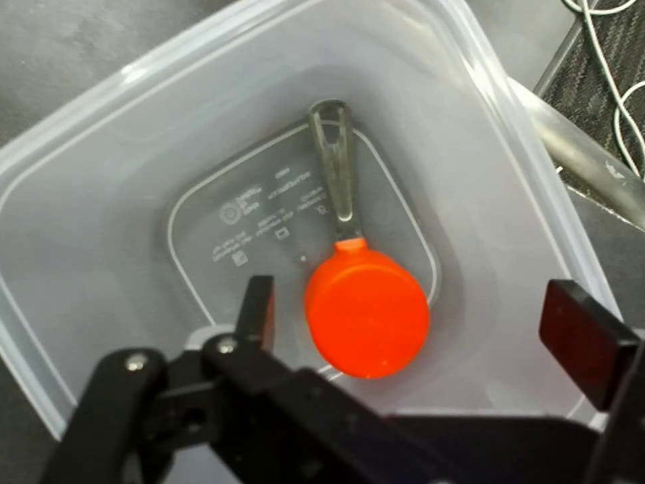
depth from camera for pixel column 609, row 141 1097 mm
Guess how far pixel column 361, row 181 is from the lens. 237 mm
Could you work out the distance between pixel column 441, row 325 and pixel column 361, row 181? 83 mm
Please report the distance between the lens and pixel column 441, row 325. 248 mm
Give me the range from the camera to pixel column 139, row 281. 239 mm
